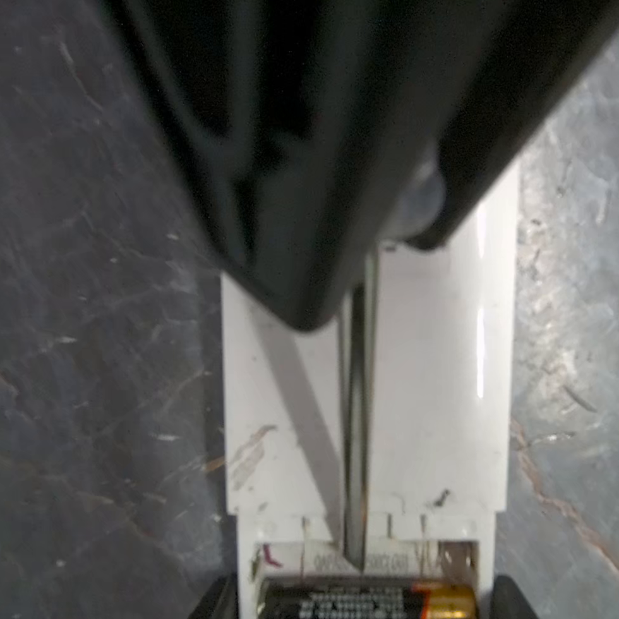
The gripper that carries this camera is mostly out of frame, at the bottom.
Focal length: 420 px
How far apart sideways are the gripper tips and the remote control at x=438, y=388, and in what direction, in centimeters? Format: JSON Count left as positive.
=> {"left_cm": -1.5}
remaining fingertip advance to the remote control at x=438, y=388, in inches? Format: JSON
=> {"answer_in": 0.3}
